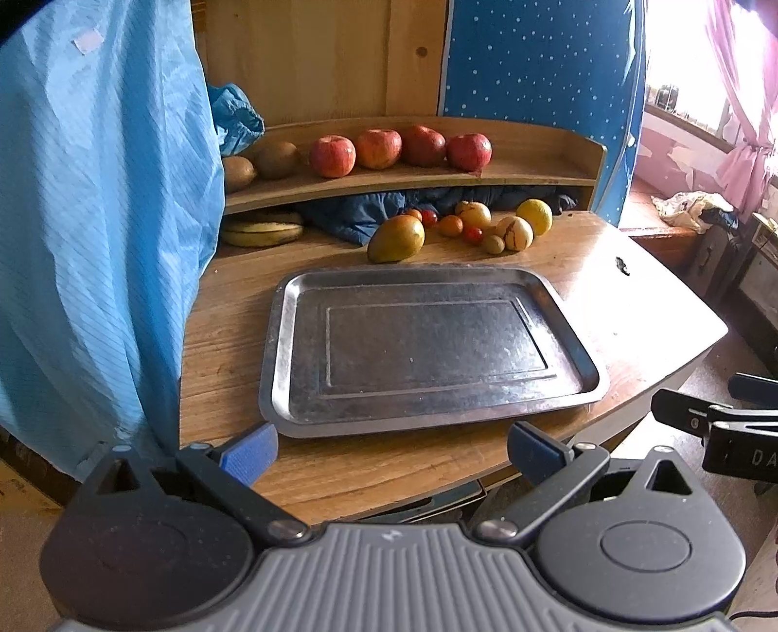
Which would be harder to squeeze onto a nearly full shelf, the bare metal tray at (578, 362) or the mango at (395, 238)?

the bare metal tray

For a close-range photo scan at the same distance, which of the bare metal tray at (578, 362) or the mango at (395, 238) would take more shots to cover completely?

the bare metal tray

